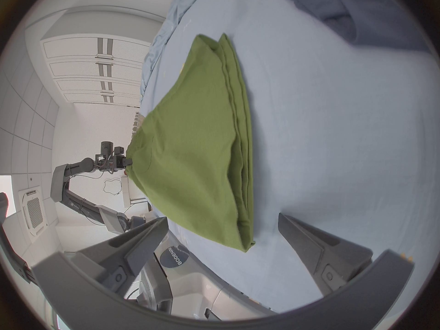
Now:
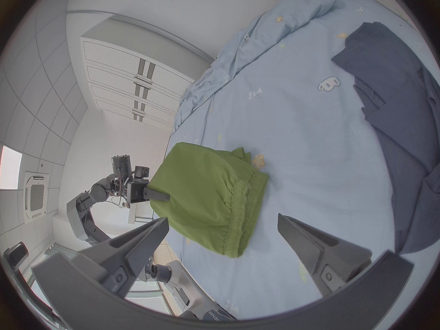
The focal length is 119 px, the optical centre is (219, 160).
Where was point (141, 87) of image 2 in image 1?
[104, 65]
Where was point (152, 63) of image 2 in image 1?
[110, 38]
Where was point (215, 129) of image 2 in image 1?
[163, 69]
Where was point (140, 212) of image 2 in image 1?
[133, 195]
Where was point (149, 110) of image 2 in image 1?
[117, 87]
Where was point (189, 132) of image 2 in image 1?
[149, 89]
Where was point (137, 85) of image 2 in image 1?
[100, 64]
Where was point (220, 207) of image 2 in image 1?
moved
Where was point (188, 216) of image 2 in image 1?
moved
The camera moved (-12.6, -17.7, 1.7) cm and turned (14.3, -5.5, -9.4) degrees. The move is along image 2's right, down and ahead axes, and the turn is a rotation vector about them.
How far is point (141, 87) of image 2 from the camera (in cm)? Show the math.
In image 1: (104, 65)
Lens distortion: too large to triangulate
Depth by eye ≈ 124.0 cm
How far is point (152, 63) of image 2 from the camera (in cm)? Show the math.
In image 1: (110, 38)
Lens distortion: too large to triangulate
Depth by eye ≈ 92.5 cm
